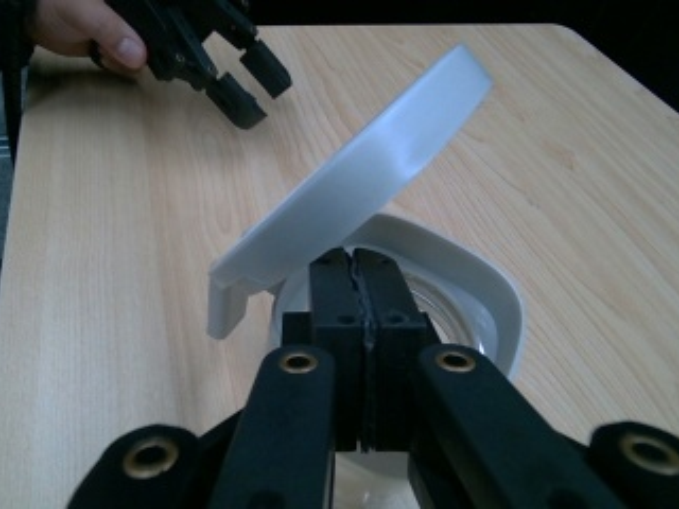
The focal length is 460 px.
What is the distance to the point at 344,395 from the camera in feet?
0.258

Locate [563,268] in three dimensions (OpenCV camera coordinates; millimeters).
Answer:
(149, 9, 317)

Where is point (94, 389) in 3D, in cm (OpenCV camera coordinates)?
(-11.6, 6.4, 21.0)

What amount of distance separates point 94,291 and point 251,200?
11.3 centimetres

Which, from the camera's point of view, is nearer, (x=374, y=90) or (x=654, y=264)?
(x=654, y=264)

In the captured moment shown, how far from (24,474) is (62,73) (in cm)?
30.4

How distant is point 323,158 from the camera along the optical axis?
0.348 m

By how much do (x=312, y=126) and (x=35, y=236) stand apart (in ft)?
0.702

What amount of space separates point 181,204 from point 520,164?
0.881 feet

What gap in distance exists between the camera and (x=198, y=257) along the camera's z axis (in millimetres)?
267

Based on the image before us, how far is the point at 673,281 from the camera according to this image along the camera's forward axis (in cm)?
32.9

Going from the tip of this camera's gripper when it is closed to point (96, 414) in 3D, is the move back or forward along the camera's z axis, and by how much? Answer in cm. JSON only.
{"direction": "forward", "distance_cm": 9.0}

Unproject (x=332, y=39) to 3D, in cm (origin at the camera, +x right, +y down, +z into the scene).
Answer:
(-0.8, -21.7, 46.3)

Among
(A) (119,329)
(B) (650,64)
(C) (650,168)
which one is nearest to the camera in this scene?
(A) (119,329)

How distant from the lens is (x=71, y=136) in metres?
0.310

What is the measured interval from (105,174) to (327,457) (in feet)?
0.972

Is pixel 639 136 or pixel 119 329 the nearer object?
pixel 119 329

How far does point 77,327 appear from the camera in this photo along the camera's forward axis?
0.743ft

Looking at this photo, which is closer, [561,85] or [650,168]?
[650,168]

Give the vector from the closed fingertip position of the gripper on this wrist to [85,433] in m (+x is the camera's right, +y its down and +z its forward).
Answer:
(-0.115, 0.071, 0.084)

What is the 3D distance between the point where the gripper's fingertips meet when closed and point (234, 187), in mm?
217

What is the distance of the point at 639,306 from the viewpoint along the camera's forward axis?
1.009 ft

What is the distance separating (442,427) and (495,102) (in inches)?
16.97

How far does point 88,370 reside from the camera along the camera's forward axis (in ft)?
0.704

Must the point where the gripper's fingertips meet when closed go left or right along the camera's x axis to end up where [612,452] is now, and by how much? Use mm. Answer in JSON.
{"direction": "right", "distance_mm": 30}

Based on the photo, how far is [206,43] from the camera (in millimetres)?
421

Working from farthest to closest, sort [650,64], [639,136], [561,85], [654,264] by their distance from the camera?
[650,64], [561,85], [639,136], [654,264]
